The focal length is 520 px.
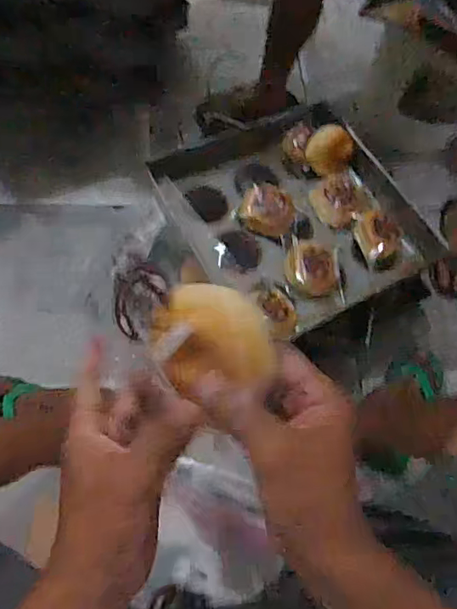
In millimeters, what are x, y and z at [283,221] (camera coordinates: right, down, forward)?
(102, -155, 959)

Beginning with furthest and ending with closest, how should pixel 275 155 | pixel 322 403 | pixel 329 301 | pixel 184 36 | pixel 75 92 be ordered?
pixel 184 36 > pixel 75 92 > pixel 275 155 > pixel 329 301 > pixel 322 403

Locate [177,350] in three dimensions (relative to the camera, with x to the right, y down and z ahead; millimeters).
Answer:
(-33, 29, 343)

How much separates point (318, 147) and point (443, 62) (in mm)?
411

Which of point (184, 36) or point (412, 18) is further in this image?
point (184, 36)

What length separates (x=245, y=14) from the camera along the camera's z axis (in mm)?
1470

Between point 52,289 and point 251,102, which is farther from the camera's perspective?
point 251,102

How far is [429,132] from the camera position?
1.272m

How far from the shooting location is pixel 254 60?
1.395 metres

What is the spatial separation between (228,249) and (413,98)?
67.7 centimetres

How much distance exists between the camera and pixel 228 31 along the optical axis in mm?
1448

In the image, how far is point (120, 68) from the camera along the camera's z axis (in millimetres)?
1199

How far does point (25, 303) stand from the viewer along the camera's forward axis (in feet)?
3.250

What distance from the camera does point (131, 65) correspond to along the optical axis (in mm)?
1205

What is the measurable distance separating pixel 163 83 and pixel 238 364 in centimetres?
111.5

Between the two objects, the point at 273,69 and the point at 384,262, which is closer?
the point at 384,262

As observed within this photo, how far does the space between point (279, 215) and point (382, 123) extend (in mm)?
602

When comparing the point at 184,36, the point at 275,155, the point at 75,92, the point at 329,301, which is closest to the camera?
the point at 329,301

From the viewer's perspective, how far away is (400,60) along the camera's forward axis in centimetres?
121.1

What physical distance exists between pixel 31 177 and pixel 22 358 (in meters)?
0.428

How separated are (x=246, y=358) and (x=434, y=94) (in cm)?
112.7

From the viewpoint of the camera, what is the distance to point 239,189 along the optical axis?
3.398 feet

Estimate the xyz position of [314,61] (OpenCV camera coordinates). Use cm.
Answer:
(24.9, -70.1, 144.9)
